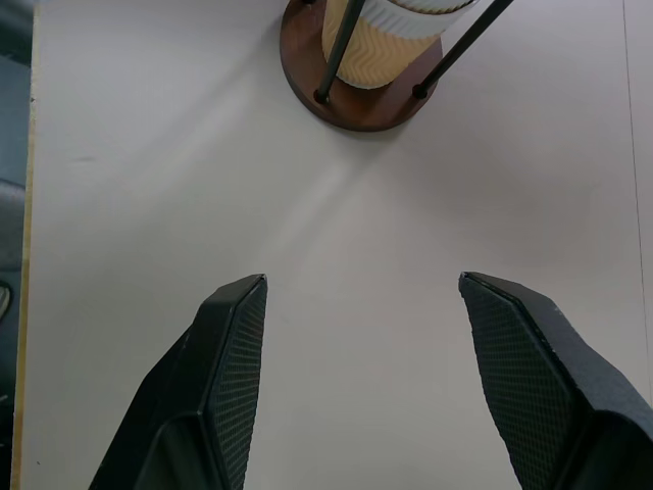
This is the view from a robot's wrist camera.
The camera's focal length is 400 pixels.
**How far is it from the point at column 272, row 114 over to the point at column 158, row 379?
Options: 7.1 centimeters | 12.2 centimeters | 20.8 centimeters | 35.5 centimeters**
20.8 centimeters

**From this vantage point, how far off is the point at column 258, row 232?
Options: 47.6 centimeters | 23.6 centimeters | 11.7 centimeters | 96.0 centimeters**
23.6 centimeters

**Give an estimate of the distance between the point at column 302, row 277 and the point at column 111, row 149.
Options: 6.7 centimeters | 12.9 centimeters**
12.9 centimeters

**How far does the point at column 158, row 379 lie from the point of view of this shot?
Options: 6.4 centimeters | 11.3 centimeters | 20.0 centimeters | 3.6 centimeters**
6.4 centimeters

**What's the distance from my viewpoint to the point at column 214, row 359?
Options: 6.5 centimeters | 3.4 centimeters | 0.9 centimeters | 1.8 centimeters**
6.5 centimeters

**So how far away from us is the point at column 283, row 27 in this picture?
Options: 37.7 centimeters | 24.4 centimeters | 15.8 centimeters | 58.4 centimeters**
24.4 centimeters

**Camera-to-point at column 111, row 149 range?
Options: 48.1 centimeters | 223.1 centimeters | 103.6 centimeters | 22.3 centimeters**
22.3 centimeters

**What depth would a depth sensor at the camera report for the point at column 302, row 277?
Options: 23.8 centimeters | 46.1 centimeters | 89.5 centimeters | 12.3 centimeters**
23.8 centimeters

